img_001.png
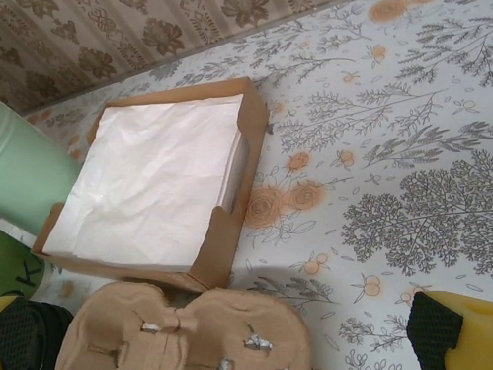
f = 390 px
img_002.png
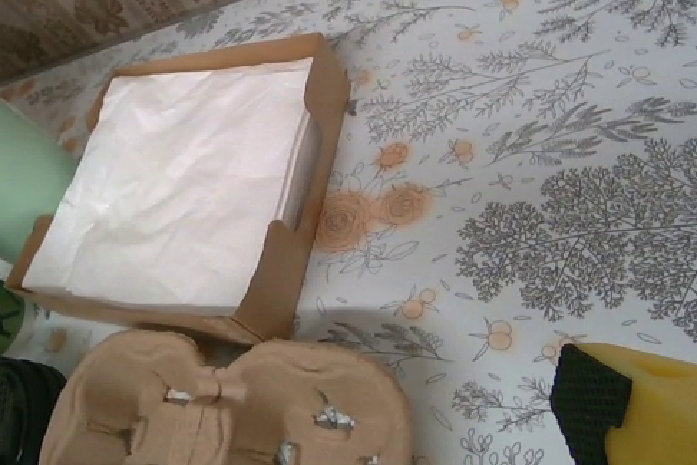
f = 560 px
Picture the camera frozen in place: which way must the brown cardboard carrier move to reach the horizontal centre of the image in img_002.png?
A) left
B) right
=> B)
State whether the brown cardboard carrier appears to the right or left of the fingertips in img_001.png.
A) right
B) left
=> B)
